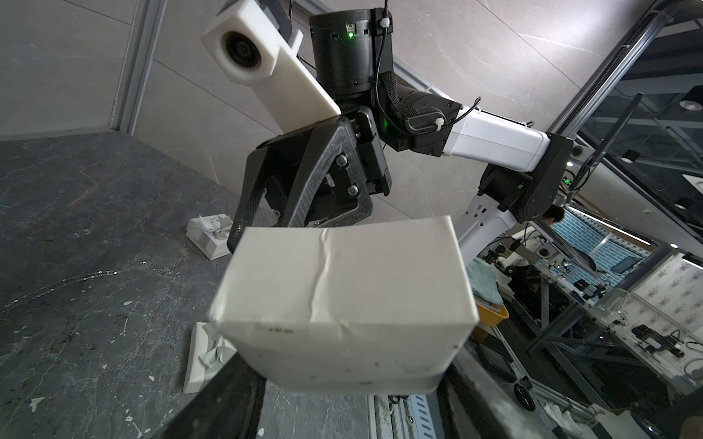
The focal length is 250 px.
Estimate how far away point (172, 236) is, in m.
0.442
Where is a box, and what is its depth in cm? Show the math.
Position in the image: (208, 229)
Edge pixels: (207, 216), (213, 259)
Span in pixels = sqrt((213 - 207)^2 + (259 - 216)^2) = 43 px
Actual span: about 7.9 cm
Distance from the camera = focal length * actual span / span in pixels = 250 * 7.9 / 43 = 45.9 cm
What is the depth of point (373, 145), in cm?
18.3
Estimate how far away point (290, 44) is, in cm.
15.7
